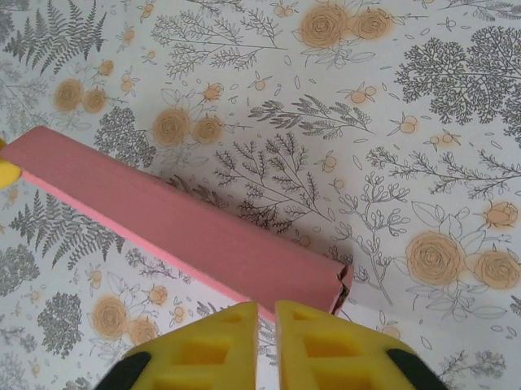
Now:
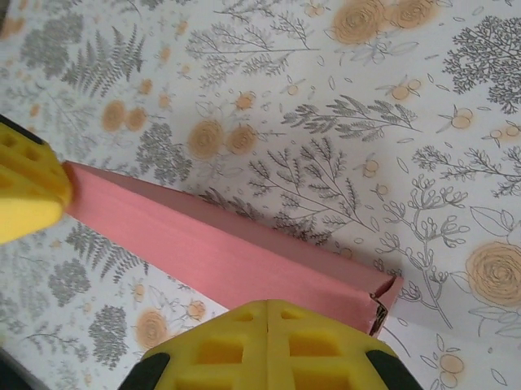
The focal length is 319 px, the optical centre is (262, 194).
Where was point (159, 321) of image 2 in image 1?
[119, 307]
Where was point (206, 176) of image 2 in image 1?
[171, 164]
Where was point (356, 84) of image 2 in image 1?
[319, 86]
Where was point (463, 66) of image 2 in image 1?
[411, 78]
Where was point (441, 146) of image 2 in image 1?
[390, 148]
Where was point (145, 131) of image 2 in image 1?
[105, 114]
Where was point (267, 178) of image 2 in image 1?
[233, 168]
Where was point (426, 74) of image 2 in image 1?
[380, 82]
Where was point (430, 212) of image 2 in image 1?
[378, 205]
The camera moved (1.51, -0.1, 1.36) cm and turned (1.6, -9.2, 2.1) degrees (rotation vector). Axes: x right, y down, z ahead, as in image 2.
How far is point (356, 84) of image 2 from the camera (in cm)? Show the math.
Same point in image 1: (319, 86)
Lens distortion: small
Corrected for the turn = (319, 86) rotated by (-1.6, 9.2, -2.1) degrees = (369, 89)
Shift in x = 369 - 356 = 13 px
Pixels from centre = 369 - 262 = 107 px
Depth = (focal length * move right - pixels from centre * move ahead) / shift = (319 * 1.51 - 107 * 1.36) / 13 = (481.69 - 145.52) / 13 = 336.17 / 13 = 25.9 cm
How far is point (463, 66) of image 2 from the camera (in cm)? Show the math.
Same point in image 1: (411, 78)
Lens distortion: small
Corrected for the turn = (411, 78) rotated by (-1.6, 9.2, -2.1) degrees = (472, 71)
Shift in x = 472 - 463 = 9 px, too small to triangulate
Estimated depth: about 22.5 cm
